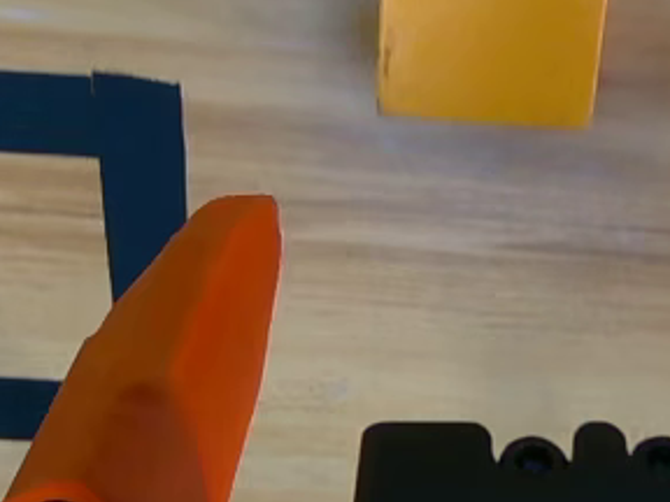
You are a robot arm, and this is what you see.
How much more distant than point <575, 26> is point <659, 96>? roughly 0.041 metres
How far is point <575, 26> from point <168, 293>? roughly 0.080 metres
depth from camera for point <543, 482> roughly 0.077 metres
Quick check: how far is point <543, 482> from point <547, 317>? roughly 0.146 metres
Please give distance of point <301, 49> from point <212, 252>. roughly 0.086 metres
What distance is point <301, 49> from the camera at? roughly 0.200 metres
